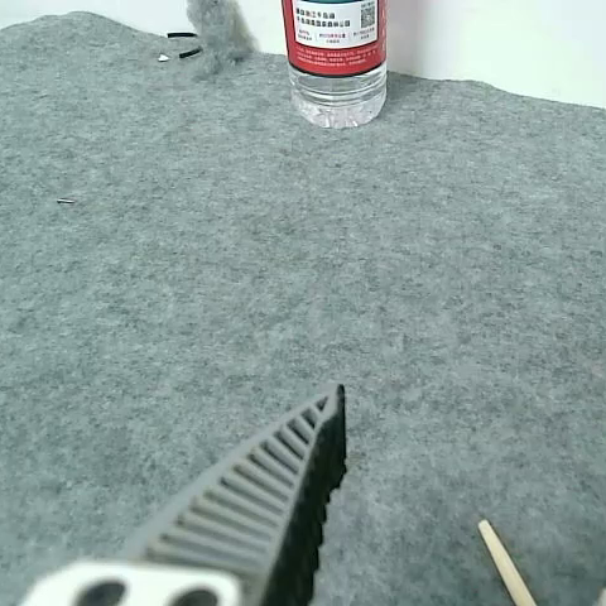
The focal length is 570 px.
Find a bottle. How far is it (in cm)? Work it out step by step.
Location: (335, 37)
Endpoints: (289, 64), (384, 64)
Span in the image = 384 − 289 = 95 px
Real span ≈ 5.7 cm
Depth = focal length × real span / span in the image = 570 × 5.7 / 95 = 34.2 cm
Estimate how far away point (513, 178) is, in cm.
33.0
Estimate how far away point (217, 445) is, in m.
0.213
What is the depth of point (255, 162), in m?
0.338
